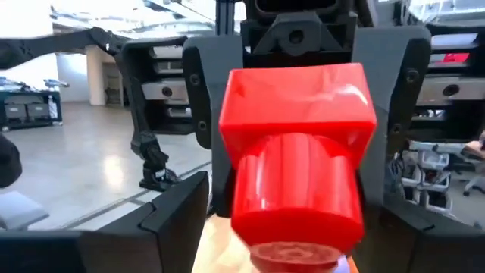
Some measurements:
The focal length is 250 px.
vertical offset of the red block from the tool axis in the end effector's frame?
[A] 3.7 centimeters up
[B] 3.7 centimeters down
[A]
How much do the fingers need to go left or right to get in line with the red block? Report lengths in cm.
0.4 centimeters right
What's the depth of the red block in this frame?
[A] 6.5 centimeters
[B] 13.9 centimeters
[A]
